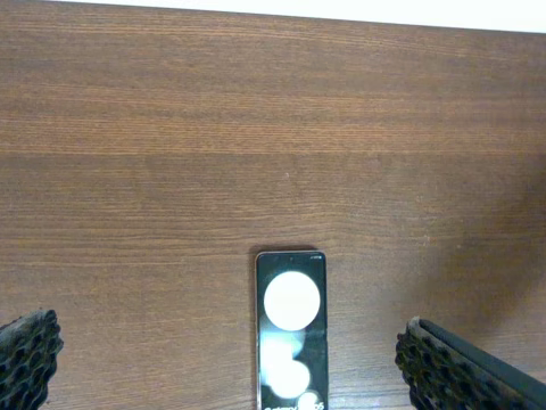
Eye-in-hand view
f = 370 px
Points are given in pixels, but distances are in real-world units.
The vector from pixel (x=516, y=88) to pixel (x=515, y=242) has a length of 18.2 cm.
The camera is separated from pixel (x=74, y=181) by 32.6 cm.
In camera coordinates, pixel (x=139, y=314) has a depth of 33.2 cm.
The camera is separated from pixel (x=515, y=242) by 44.7 cm.
The distance from pixel (x=139, y=314) to pixel (x=102, y=111) is 19.5 cm.
The distance of pixel (x=74, y=181) from pixel (x=54, y=278) is about 9.0 cm.
